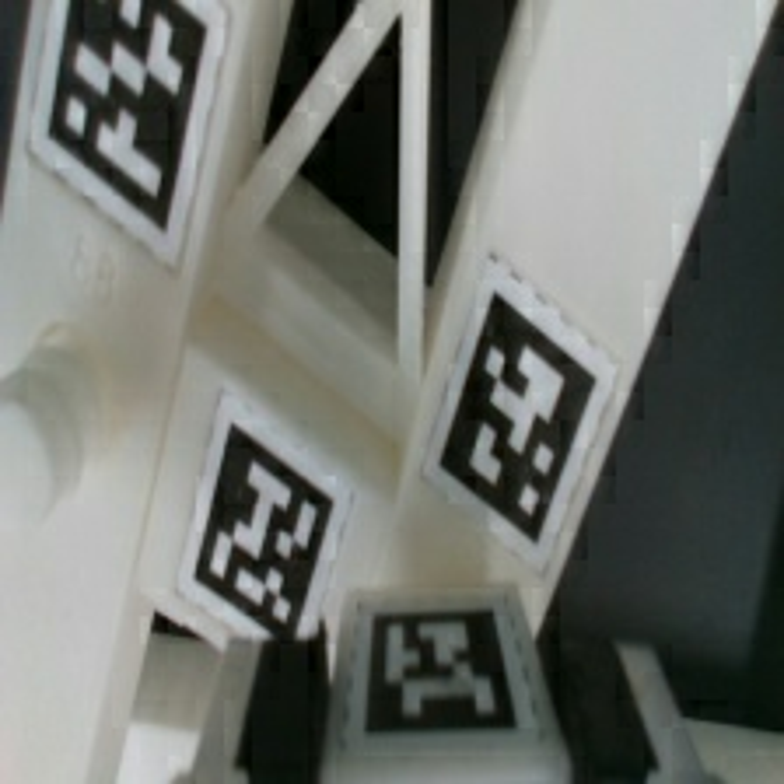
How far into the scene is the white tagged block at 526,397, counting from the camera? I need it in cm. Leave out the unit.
9.3
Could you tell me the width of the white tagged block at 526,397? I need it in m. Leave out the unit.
0.025
